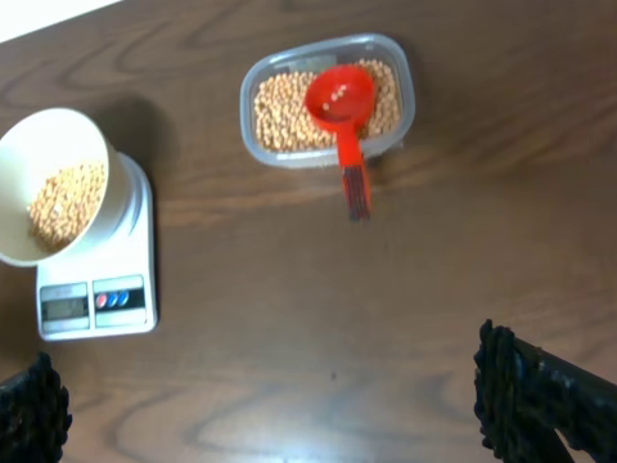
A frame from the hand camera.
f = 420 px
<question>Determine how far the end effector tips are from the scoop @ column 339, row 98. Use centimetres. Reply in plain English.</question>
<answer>Straight-line range from the fingertips to the scoop @ column 339, row 98: 36.2cm.</answer>
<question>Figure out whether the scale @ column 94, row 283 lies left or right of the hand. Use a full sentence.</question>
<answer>In the photo, the scale is found to the left of the gripper.</answer>
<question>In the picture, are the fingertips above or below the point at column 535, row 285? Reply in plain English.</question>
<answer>In the picture, the fingertips are below the point at column 535, row 285.</answer>
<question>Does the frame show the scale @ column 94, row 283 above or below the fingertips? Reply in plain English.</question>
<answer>In the frame, the scale @ column 94, row 283 is above the fingertips.</answer>
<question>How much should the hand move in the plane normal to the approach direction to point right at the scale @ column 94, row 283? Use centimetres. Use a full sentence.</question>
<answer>In the gripper's frame, pointing the fingers straight at the scale @ column 94, row 283 calls for a shift of 18.5cm left and 18.2cm down.</answer>
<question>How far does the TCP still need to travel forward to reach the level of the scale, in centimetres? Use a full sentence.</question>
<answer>Moving straight along its axis, the tool tip reaches the level of the scale after 33.4cm.</answer>
